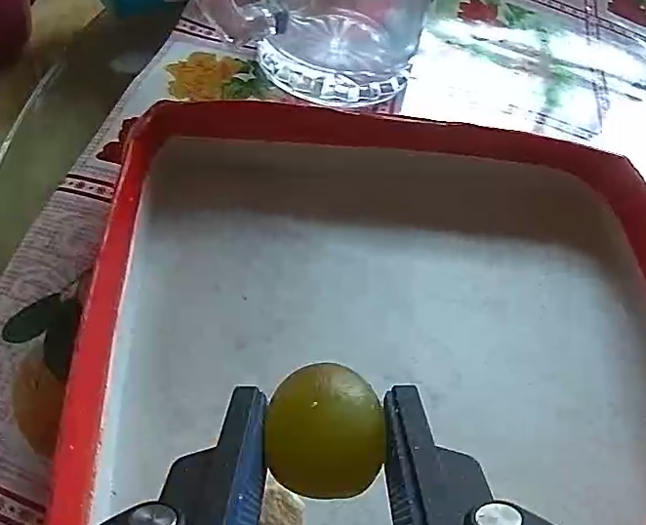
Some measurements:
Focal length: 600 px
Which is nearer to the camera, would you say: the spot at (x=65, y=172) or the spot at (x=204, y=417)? The spot at (x=204, y=417)
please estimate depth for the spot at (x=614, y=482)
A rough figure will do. 18 centimetres
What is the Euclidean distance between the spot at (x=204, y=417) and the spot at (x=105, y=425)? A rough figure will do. 3 centimetres
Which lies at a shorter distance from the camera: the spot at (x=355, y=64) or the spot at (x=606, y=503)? The spot at (x=606, y=503)
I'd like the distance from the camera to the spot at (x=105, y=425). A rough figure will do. 17 centimetres
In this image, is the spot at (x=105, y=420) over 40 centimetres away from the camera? No
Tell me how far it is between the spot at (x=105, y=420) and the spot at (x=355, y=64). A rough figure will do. 19 centimetres
